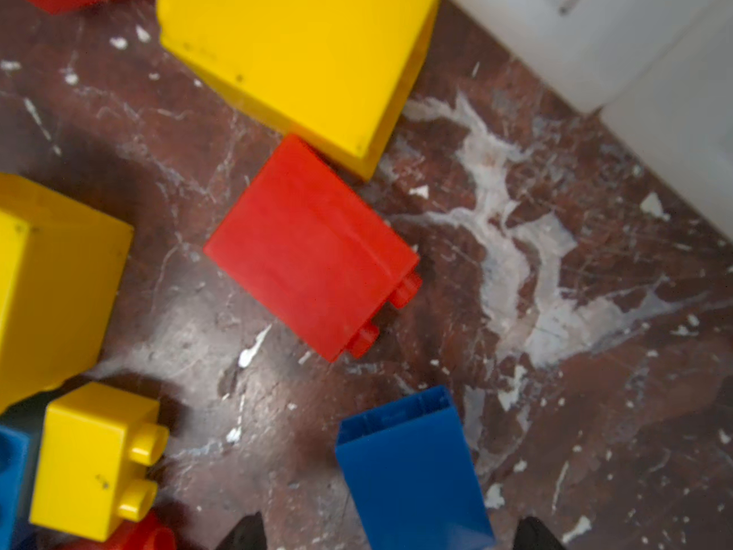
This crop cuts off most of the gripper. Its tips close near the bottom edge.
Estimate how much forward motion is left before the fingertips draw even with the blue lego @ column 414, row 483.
6 mm or so.
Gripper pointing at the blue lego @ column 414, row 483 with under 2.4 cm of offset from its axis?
yes
